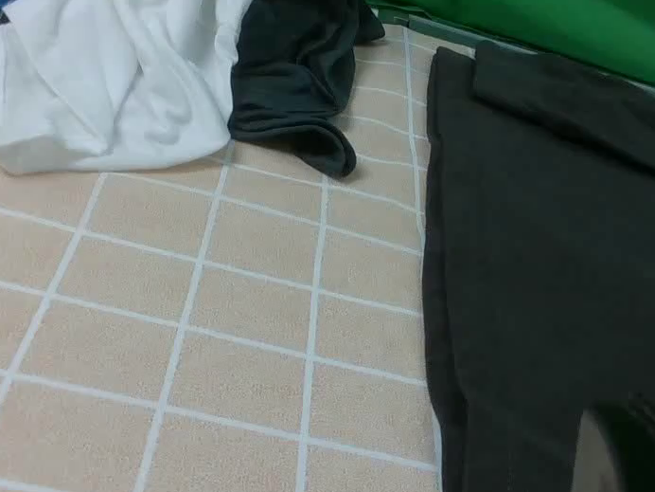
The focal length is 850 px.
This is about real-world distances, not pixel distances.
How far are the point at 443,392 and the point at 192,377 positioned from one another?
0.092m

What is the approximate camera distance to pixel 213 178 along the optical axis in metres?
0.383

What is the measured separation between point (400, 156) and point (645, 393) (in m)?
0.175

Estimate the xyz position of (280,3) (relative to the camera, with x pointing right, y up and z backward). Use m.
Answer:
(-0.026, 0.136, -0.479)

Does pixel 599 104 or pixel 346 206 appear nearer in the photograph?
pixel 346 206

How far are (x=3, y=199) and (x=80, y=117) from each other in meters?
0.058

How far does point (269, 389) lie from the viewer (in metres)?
0.292

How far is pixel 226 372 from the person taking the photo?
0.293 m

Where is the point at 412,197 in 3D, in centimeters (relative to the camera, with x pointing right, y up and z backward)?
(4.2, 2.4, -41.9)

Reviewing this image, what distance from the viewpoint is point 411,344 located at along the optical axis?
0.331 metres

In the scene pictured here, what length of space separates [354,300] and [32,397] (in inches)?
5.20

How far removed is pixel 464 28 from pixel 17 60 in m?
0.336

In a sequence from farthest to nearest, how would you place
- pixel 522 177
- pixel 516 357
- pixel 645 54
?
1. pixel 645 54
2. pixel 522 177
3. pixel 516 357

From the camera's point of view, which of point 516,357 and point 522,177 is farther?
point 522,177

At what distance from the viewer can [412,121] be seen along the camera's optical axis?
0.485m

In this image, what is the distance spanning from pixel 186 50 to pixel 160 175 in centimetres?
7.5

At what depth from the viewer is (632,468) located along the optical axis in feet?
0.301

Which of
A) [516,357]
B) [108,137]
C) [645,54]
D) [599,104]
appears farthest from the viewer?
[645,54]

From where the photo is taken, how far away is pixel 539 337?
346mm

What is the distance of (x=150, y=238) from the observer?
0.337m

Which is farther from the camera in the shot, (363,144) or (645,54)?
(645,54)

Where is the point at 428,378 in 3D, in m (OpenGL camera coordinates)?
(0.037, -0.049, -0.317)

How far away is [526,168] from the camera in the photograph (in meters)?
0.449
